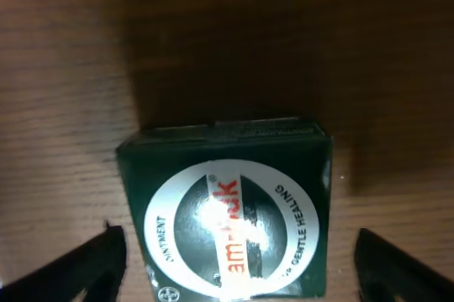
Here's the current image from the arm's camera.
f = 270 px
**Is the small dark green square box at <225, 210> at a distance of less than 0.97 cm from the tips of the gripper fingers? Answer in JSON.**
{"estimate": false}

